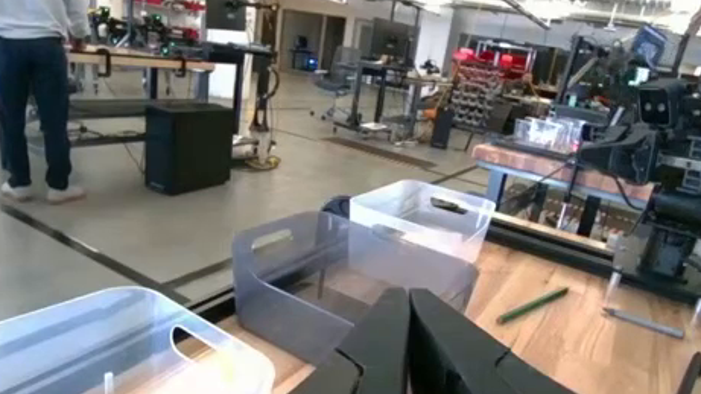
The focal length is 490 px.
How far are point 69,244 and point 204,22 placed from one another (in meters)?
2.282

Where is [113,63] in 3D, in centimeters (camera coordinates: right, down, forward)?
(-150.5, -84.6, 323.4)

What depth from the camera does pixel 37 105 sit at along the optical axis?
8.815 feet

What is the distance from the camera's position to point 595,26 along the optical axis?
15.369 feet

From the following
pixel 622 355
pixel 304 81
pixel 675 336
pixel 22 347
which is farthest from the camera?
pixel 304 81

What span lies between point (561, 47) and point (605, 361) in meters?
4.964

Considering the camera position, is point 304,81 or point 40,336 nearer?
point 40,336

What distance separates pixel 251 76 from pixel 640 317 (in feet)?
14.333

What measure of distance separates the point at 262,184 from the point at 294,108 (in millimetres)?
2137

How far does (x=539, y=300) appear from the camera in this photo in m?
0.572

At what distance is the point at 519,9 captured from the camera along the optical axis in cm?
475.6

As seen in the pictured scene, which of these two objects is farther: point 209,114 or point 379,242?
point 209,114

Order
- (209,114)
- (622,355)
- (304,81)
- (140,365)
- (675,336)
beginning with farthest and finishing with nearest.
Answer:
(304,81)
(209,114)
(675,336)
(622,355)
(140,365)

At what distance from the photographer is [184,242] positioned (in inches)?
104.67

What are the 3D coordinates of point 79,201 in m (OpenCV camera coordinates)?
(-1.605, 0.031, 2.978)

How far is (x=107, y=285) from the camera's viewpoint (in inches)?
83.95

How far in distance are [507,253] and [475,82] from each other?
4557 millimetres

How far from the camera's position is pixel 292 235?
506 mm

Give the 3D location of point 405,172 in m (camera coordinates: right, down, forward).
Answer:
(0.504, -0.217, 4.515)

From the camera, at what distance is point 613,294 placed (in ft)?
2.077

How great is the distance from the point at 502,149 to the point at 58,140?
7.775ft

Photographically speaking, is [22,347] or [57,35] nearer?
[22,347]

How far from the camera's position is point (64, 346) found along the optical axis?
295mm
